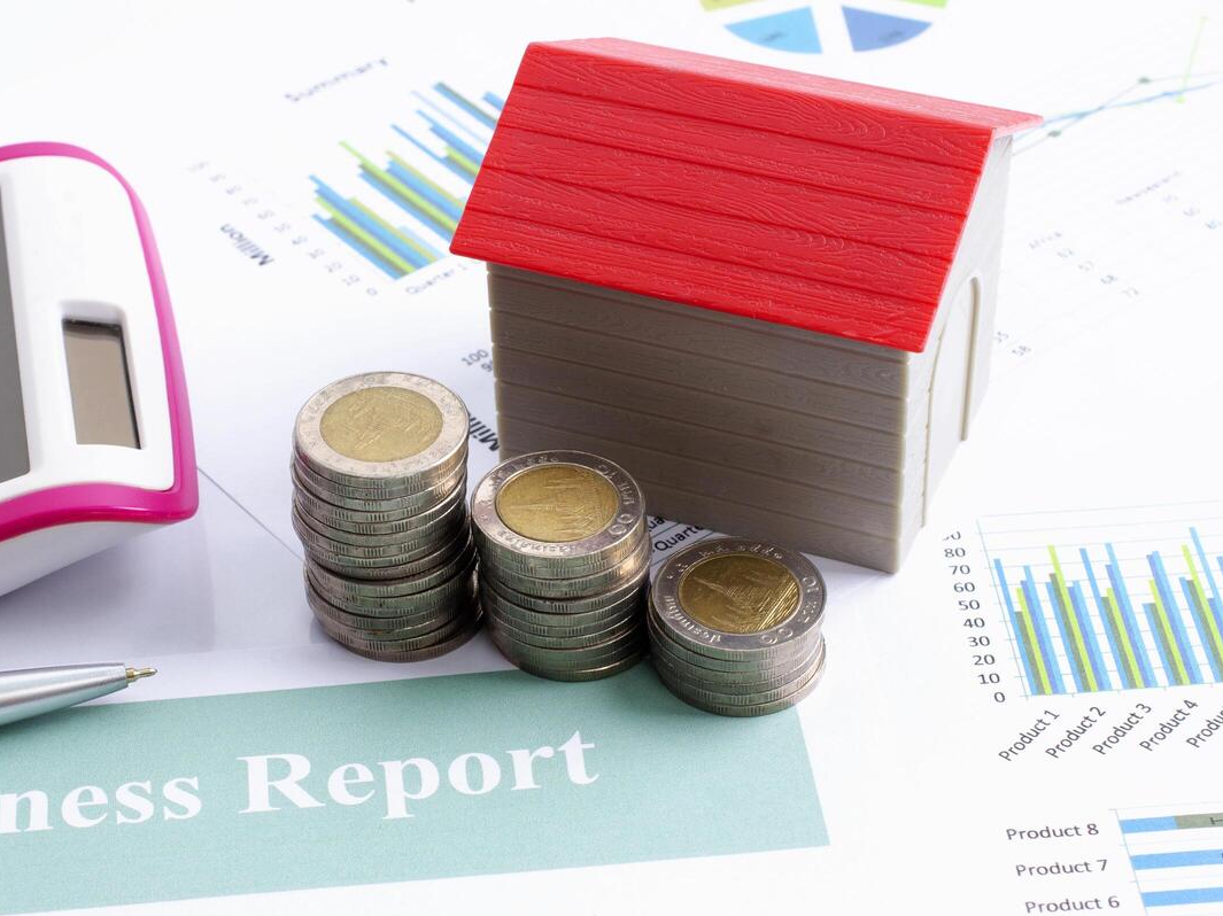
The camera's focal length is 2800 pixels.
<question>What is the length of the bimetallic coin at column 736, row 597 at its widest or tallest, whichever is longer? Tell me briefly.</question>
<answer>I'd say 0.03 meters.</answer>
<question>Before I do anything, I need to know how wide the miniature house model is. Tell me briefly.</question>
<answer>The miniature house model: about 0.08 meters.</answer>
<question>Can you tell how far the miniature house model is from the camera? Tell me briefly.</question>
<answer>Maybe 0.41 meters.</answer>
<question>What distance is the red house roof from the camera at? Tell me briefly.</question>
<answer>Around 0.42 meters.</answer>
